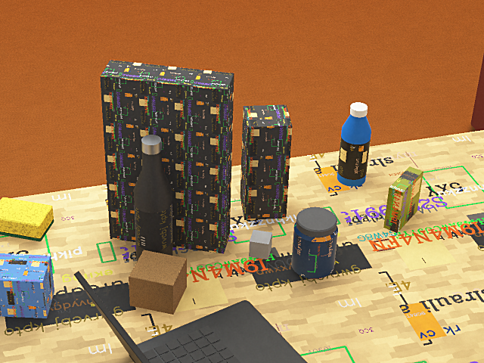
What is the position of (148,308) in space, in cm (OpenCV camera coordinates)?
(-14.4, 19.5, 153.6)

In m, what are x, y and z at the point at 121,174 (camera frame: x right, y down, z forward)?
(-0.193, -0.012, 1.598)

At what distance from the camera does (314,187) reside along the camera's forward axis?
1820 millimetres

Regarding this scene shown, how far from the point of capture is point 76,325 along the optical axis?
1505 mm

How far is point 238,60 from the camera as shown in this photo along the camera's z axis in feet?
12.922

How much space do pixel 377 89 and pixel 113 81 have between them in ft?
7.860

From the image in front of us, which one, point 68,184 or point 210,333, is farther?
point 68,184

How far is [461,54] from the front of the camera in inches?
159.02

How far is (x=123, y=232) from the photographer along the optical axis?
166.6cm

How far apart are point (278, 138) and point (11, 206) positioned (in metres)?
0.467

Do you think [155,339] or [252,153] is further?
[252,153]

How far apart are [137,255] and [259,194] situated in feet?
0.777

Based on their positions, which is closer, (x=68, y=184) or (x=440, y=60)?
(x=68, y=184)

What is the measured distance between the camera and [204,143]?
1536 mm

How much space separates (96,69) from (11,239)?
7.384 ft

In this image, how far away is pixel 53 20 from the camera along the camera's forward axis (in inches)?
164.74

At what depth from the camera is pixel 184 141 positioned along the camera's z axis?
154.0 cm
